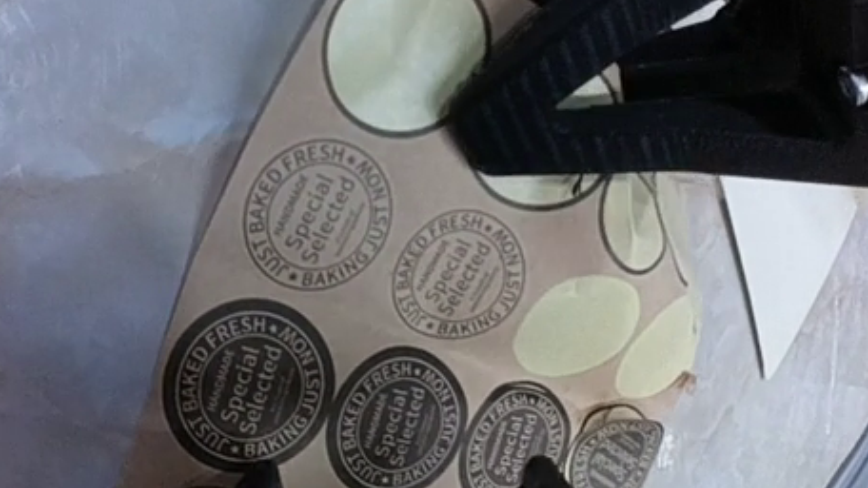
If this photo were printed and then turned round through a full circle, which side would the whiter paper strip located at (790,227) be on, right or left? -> Right.
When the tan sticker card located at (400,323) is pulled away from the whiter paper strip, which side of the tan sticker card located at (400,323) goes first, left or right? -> Left.
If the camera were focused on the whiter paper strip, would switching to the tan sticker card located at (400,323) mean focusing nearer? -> Yes.
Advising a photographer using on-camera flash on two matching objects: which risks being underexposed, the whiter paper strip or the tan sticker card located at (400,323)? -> The whiter paper strip.
